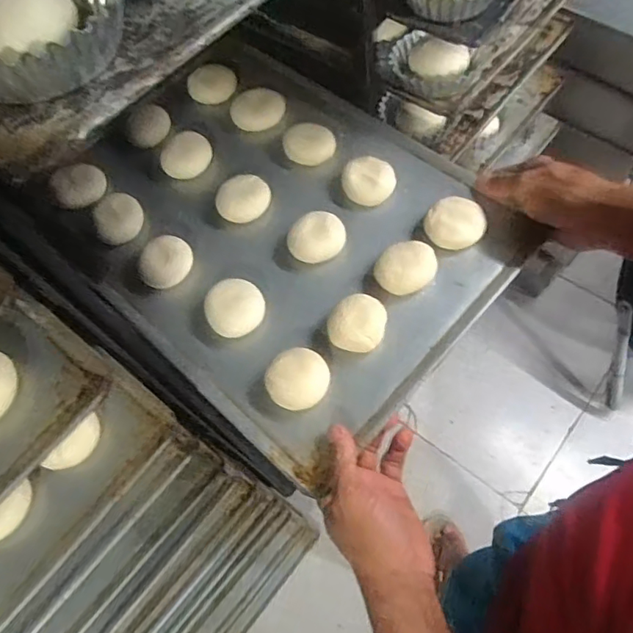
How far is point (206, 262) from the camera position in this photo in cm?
51.6

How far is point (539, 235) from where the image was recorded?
0.479 m

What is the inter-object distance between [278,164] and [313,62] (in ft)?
0.496

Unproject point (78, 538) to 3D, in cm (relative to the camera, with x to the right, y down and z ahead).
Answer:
(-17.1, 16.0, 38.5)

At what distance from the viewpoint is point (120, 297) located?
0.504 metres

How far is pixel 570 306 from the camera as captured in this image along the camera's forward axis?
1.421m

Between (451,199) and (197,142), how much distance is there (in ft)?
0.891

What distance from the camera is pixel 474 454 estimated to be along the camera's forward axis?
1290 mm

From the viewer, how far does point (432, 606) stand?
368 millimetres

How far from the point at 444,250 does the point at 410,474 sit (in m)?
0.884

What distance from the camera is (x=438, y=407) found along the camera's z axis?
4.395 ft

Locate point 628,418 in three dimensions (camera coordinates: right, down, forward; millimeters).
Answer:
(745, 245, 1280)

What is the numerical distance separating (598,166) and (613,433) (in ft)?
2.194

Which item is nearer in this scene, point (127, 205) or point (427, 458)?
point (127, 205)

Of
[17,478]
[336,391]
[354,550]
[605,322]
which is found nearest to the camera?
[17,478]

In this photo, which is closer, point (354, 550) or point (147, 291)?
point (354, 550)

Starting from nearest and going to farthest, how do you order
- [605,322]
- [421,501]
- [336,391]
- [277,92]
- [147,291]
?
[336,391] → [147,291] → [277,92] → [421,501] → [605,322]

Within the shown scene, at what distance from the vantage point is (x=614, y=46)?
0.811m

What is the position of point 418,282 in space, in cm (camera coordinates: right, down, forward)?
(8.9, -3.0, 46.6)

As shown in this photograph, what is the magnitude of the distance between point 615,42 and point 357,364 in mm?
702

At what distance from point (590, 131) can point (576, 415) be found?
27.36 inches

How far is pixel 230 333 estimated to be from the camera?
46.8 cm

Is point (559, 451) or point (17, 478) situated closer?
point (17, 478)
